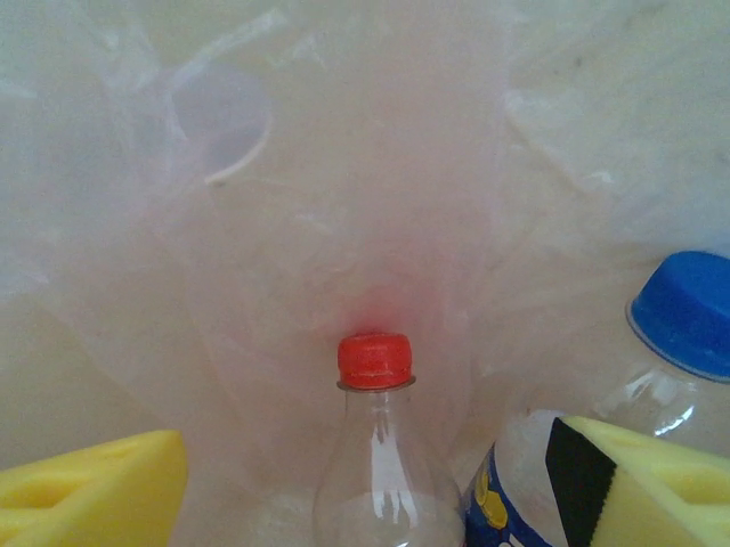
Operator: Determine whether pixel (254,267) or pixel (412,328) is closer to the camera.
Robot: Pixel (254,267)
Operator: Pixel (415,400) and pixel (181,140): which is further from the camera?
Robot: Pixel (415,400)
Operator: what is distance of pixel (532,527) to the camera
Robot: 0.151 meters
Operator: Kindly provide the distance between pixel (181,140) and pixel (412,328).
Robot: 0.122 meters
